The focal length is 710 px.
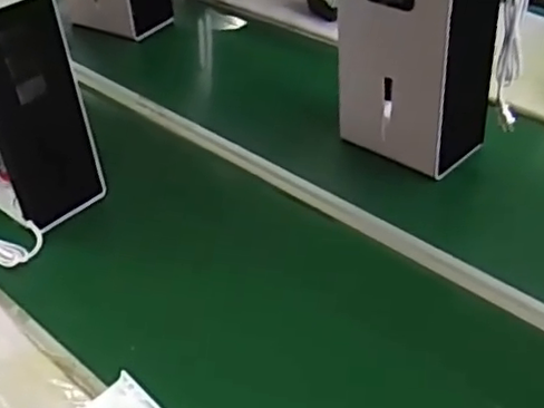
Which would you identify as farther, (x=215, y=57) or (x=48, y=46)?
(x=215, y=57)

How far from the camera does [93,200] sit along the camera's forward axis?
3.732 ft

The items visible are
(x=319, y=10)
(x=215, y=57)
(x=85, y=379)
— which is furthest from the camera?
(x=215, y=57)

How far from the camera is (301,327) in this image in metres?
1.037

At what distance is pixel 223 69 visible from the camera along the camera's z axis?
1.882 metres

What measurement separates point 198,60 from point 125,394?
4.458 ft

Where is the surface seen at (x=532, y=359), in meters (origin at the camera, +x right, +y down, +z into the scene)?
(0.304, 0.182, 0.822)

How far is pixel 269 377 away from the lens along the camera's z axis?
1.023 meters

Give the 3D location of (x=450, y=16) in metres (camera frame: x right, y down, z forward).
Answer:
(0.244, -0.256, 0.951)

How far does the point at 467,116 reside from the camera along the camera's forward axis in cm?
110.6

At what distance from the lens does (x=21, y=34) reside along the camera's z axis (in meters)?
0.961

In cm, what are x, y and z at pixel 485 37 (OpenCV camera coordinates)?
(32.3, -25.3, 105.7)

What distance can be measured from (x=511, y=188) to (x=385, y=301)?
515 mm

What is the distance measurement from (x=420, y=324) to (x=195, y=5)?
114.5 cm

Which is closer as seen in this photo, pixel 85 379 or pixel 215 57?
pixel 85 379

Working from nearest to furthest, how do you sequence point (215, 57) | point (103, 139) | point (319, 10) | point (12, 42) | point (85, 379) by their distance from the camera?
point (85, 379) < point (12, 42) < point (103, 139) < point (319, 10) < point (215, 57)

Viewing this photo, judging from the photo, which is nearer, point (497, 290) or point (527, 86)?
point (497, 290)

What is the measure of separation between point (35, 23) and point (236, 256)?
1.446 feet

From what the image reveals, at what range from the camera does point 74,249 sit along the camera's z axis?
42.69 inches

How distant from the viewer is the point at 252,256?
3.593 ft

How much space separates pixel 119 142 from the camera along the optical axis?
3.775 ft

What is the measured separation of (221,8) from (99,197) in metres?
0.838

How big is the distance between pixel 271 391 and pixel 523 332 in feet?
1.192
